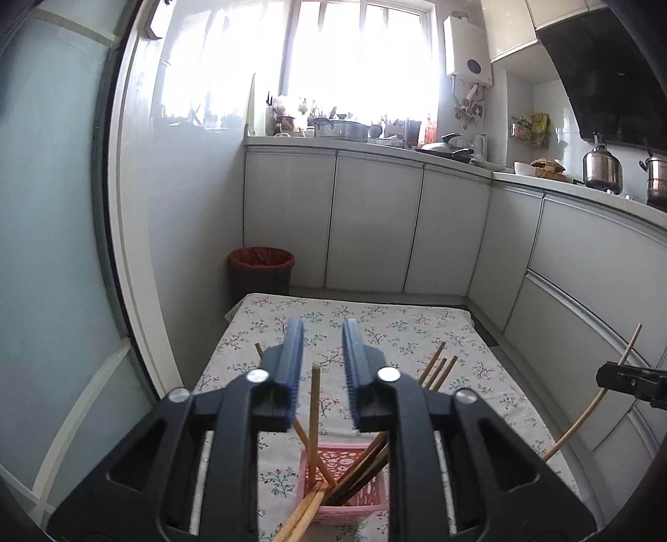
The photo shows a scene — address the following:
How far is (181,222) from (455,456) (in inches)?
26.56

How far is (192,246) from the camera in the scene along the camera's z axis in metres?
0.65

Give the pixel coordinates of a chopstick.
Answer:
[314,407]

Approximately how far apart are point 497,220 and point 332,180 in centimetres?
81.6

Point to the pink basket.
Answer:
[354,500]

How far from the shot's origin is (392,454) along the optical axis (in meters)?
0.05

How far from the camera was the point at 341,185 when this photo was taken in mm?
1066

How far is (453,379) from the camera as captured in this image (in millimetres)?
409

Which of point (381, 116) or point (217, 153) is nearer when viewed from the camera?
point (217, 153)

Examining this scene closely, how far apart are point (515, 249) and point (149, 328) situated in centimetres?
124.3

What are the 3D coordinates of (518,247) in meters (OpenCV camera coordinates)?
(0.841, -0.064, 0.865)

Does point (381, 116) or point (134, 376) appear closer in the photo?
point (134, 376)

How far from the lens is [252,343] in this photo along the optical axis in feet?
1.56

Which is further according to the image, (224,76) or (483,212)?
(483,212)

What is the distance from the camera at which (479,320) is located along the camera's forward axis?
114.6cm

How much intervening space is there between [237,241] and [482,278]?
1204mm

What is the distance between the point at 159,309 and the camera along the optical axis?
1.046 feet

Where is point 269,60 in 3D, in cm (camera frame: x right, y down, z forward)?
(-29.5, -113.7, 109.2)

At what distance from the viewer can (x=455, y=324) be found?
58.3cm
